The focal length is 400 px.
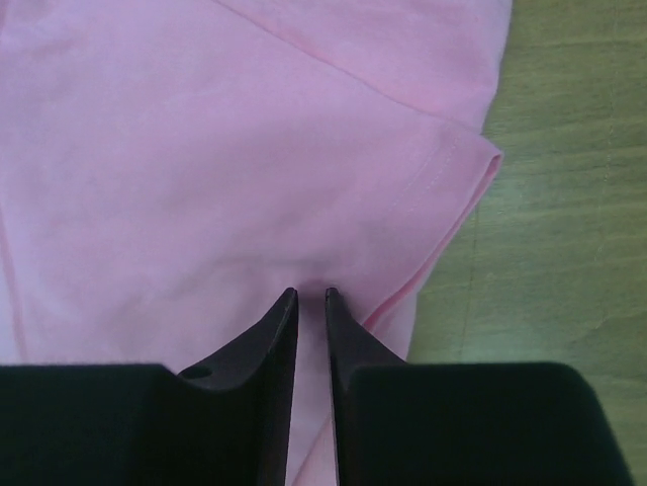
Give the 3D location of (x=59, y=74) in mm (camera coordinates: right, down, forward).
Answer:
(-107, -68, 157)

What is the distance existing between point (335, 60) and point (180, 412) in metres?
0.140

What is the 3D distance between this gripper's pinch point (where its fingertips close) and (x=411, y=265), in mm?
40

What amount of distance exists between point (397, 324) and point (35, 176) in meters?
0.159

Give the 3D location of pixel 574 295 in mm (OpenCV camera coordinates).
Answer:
(95, 19, 151)

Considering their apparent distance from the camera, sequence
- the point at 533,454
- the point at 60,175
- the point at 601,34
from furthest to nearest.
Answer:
the point at 60,175
the point at 601,34
the point at 533,454

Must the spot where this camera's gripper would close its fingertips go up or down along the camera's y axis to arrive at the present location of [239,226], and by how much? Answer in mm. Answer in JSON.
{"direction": "up", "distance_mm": 27}

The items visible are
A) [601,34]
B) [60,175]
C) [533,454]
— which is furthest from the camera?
[60,175]

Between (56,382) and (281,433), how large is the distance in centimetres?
7.2

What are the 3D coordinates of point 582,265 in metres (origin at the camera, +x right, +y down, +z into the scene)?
(0.097, 0.008, 0.149)

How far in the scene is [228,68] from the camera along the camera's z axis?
0.154 meters

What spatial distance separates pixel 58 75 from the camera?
0.157 metres

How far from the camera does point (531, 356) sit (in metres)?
0.155

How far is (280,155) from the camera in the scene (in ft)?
0.495

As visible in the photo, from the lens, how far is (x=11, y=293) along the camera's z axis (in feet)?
0.545

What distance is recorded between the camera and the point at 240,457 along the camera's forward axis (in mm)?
62

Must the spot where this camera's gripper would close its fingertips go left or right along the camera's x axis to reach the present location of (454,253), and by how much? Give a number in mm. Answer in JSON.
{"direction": "right", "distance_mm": 56}

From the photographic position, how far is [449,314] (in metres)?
0.157

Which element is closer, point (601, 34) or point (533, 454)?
point (533, 454)

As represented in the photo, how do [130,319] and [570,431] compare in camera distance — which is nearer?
[570,431]

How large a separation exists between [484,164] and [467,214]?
19 millimetres

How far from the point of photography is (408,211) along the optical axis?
0.492ft

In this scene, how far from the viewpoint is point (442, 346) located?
0.159 m

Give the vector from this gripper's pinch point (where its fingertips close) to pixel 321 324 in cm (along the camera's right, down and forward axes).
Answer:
(0.4, 1.1, 0.6)

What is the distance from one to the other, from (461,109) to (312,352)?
0.356 ft

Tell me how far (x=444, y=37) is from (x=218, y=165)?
0.316 ft
